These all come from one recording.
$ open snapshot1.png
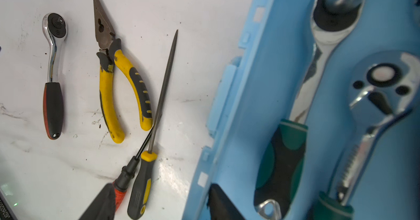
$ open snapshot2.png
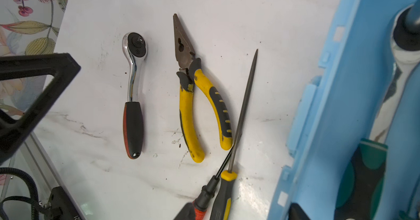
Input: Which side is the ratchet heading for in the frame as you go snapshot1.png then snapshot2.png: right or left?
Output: Right.
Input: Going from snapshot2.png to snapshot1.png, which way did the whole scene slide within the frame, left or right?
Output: Left.
